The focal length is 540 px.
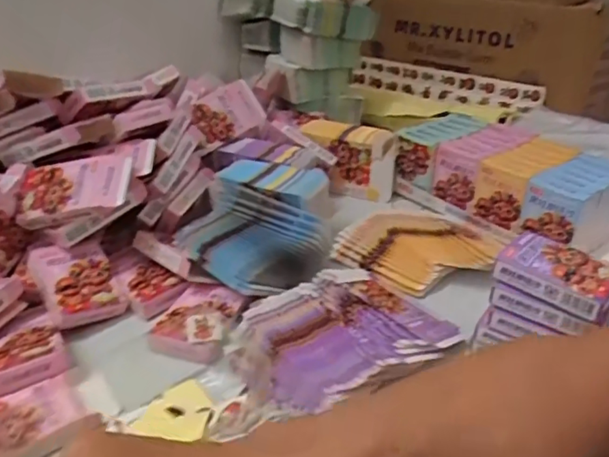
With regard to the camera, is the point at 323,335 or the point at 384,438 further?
the point at 323,335

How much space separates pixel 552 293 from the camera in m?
0.43

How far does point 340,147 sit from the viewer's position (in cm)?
78.7

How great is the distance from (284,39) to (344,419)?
690mm

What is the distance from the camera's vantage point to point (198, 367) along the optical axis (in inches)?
20.09

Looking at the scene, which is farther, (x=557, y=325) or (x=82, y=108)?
(x=82, y=108)

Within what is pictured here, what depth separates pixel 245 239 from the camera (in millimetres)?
600

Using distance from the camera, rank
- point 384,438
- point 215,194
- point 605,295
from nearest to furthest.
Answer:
point 384,438 → point 605,295 → point 215,194

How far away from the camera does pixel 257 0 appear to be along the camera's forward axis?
0.84m

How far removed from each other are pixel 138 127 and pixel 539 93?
2.362ft

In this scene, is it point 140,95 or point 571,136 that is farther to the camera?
point 571,136

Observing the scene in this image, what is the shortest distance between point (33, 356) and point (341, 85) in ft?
2.25

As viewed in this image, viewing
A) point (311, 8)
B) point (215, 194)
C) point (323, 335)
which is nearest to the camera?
point (323, 335)

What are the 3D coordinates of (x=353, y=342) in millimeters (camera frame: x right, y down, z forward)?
(43, 99, 471)

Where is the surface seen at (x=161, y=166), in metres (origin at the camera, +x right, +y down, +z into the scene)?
(-0.163, -0.071, 0.628)

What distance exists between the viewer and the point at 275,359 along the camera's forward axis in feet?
1.57

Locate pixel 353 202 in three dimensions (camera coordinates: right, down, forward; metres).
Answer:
(0.073, -0.039, 0.806)

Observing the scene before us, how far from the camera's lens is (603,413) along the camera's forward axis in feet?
0.93

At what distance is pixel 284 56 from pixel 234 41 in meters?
0.11

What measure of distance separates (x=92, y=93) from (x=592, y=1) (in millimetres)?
904

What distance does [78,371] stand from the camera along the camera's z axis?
1.599 ft

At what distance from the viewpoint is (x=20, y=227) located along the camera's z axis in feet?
1.91

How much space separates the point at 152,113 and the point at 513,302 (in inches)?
17.38
